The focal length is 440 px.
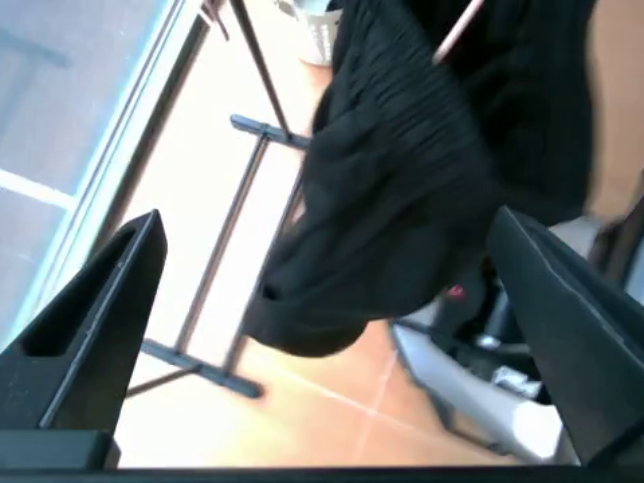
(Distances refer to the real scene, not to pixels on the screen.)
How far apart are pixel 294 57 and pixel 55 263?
41.11 inches

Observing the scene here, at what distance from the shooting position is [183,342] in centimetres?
134.0

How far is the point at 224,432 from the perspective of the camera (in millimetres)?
1293

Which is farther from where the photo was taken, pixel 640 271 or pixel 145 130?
pixel 145 130

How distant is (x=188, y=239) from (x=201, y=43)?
701mm

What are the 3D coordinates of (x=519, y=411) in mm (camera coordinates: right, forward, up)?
(410, 923, -354)

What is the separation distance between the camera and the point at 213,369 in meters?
1.32

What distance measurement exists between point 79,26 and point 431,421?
145.0 centimetres

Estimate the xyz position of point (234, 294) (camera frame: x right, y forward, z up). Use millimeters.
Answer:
(-280, 1358, -166)

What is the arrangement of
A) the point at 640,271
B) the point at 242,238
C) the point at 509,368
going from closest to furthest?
the point at 640,271, the point at 509,368, the point at 242,238

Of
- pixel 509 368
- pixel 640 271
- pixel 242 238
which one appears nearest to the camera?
pixel 640 271

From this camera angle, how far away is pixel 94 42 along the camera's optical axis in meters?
1.20

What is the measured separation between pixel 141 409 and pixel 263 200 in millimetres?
763

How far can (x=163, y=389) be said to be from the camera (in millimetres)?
1331

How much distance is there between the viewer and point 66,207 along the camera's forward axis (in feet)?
4.36

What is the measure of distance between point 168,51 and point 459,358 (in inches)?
52.43

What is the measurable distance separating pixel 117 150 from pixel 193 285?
20.55 inches

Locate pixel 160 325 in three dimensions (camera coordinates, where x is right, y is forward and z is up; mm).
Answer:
(-517, 1354, -267)

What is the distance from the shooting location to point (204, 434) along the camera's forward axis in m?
1.30

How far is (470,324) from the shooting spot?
1.02 meters

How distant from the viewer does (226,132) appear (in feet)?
4.74

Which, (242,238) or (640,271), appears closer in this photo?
(640,271)

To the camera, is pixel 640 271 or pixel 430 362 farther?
pixel 430 362
